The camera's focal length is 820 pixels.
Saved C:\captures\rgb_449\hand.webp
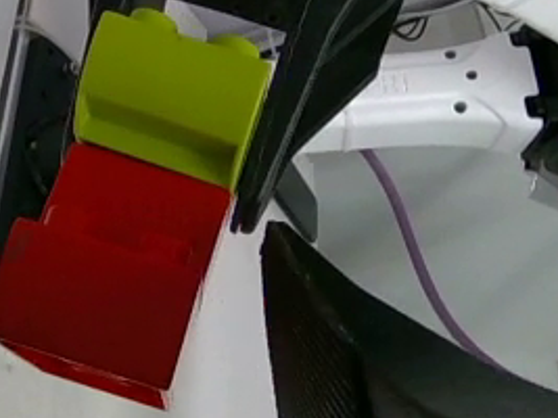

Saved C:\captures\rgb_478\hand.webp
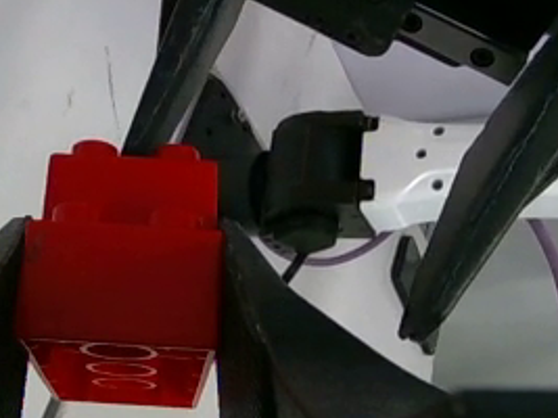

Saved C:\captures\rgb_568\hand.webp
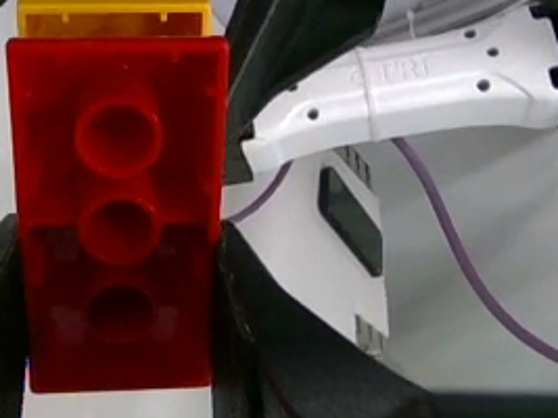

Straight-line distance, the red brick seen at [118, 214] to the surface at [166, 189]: 8 millimetres.
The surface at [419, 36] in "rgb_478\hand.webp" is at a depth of 207 millimetres.
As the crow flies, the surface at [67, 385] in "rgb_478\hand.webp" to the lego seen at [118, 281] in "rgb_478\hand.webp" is 37 millimetres.
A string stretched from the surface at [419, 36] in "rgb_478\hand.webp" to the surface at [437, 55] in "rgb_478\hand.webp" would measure 7 millimetres.
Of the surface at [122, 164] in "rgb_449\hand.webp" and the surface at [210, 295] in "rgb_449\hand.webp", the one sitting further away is the surface at [210, 295] in "rgb_449\hand.webp".
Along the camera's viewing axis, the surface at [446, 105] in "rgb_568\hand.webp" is 501 millimetres out.
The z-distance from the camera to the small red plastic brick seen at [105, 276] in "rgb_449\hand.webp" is 131 millimetres.
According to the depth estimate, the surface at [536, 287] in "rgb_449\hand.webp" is 1718 millimetres from the camera.
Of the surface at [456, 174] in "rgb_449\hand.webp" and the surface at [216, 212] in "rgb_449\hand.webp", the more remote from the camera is the surface at [456, 174] in "rgb_449\hand.webp".
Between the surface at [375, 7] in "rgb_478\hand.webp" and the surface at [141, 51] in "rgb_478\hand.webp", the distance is 408 millimetres.
